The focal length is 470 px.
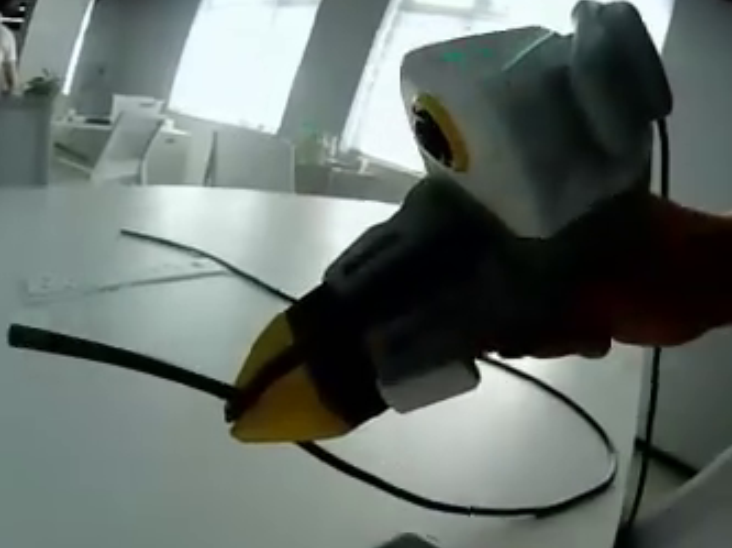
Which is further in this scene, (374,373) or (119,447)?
(119,447)

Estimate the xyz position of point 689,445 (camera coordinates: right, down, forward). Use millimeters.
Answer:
(1736, 861, 1932)

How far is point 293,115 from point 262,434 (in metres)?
3.693

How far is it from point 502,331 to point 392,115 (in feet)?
10.352

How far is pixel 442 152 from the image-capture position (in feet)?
0.470

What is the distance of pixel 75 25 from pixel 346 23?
181.61 inches

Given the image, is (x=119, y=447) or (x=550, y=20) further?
(x=550, y=20)

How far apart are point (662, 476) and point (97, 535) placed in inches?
102.52

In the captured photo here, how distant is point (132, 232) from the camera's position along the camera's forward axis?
2.366ft

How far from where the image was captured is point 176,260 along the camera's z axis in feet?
2.133

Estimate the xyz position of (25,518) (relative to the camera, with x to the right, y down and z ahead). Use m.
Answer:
(-0.200, 0.125, 0.185)

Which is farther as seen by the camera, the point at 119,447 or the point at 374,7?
the point at 374,7

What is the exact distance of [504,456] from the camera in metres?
0.392

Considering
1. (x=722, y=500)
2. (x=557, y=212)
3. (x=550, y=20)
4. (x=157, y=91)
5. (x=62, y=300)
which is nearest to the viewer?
(x=557, y=212)

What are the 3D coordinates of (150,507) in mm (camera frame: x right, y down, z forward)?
(-133, 133, 232)

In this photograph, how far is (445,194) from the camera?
172mm

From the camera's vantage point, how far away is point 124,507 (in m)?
0.224

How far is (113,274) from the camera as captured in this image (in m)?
0.538

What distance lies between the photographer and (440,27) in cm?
286.3

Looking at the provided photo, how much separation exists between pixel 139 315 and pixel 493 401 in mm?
403

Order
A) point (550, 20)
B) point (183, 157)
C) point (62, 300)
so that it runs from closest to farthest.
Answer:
point (62, 300)
point (550, 20)
point (183, 157)

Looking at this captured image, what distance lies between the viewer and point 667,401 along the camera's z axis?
79.57 inches

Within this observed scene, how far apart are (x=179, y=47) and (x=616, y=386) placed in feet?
18.023
